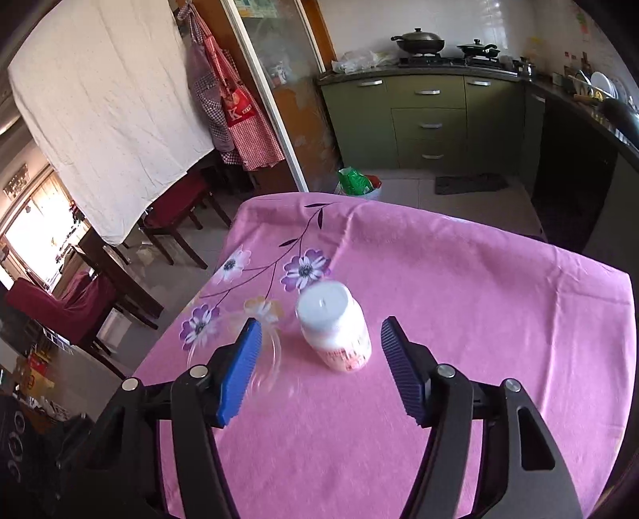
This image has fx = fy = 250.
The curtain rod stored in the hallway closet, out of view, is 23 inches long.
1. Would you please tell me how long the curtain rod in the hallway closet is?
23 inches
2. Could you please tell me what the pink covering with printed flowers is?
It is a tablecloth spread over a table.
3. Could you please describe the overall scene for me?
A gripper with blue-padded fingers is held over a table with a pink floral cloth, where a small white container stands. Behind it is a kitchen with green cabinets and a stove with pots on it. To the left are dark red chairs, hanging aprons and a large white cloth.
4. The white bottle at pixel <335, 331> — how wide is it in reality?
Roughly 4.4 cm
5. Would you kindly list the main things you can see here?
Table, bottle, gripper jaws, chairs, aprons, white cloth, cabinets, stove, pots
